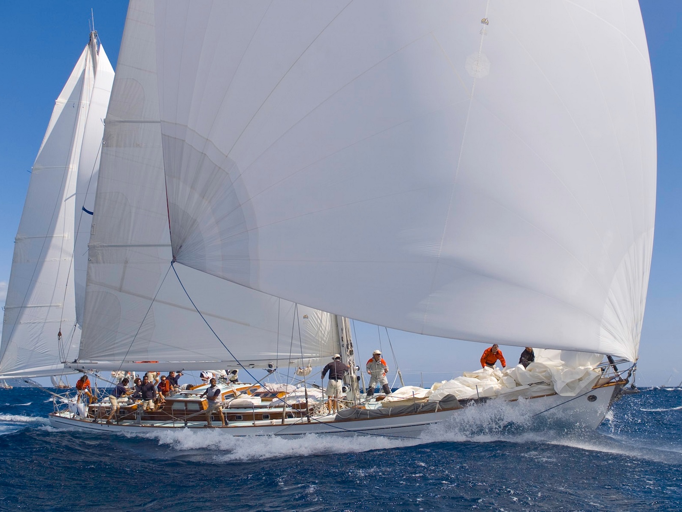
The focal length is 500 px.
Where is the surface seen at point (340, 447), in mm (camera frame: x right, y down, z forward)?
(-15, 3862, 10038)

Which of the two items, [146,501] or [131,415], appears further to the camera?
[131,415]

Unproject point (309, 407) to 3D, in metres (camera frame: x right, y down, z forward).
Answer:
(-0.72, 3.50, 11.48)

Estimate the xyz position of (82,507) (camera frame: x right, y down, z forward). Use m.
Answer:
(-3.75, 3.65, 7.23)

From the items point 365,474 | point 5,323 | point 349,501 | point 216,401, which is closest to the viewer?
point 349,501

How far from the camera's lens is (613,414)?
1816 centimetres

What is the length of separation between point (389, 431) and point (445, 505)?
3.82m

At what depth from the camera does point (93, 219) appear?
12.5 metres

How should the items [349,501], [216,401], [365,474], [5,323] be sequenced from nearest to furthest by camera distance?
[349,501] < [365,474] < [216,401] < [5,323]

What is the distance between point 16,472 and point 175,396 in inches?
150

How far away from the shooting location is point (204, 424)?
38.1 feet

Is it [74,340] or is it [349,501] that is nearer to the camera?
[349,501]

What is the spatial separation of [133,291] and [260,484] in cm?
636

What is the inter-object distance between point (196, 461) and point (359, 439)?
327cm

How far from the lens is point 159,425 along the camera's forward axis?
39.3ft

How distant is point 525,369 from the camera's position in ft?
36.1

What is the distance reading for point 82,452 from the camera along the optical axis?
11.1 meters

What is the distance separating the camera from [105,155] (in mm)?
12325

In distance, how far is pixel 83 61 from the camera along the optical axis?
2293 centimetres

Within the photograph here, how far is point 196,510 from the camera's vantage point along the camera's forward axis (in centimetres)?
688

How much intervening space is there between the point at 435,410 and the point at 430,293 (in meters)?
4.07

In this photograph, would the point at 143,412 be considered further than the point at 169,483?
Yes

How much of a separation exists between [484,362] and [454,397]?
10.1 feet
